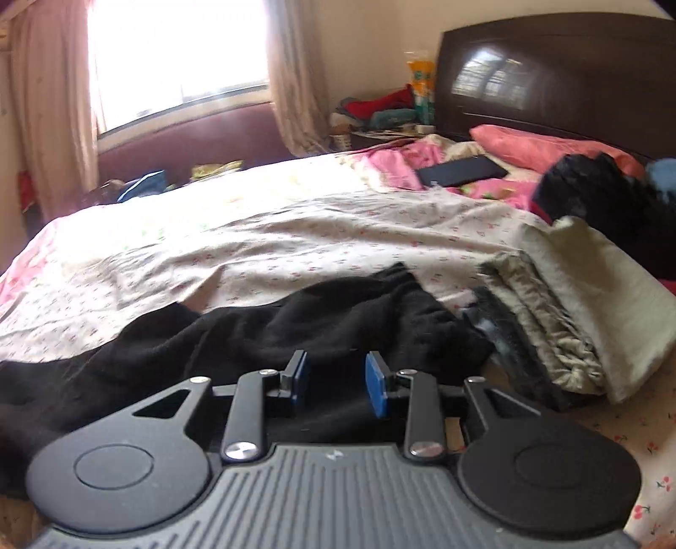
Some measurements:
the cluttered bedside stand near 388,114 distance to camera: 58 inches
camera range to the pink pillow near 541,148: 18 inches
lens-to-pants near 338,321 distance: 11 inches
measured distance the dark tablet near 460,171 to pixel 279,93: 59 inches
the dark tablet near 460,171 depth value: 29 inches
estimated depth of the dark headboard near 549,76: 25 inches
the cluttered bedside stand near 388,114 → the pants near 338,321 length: 60 inches
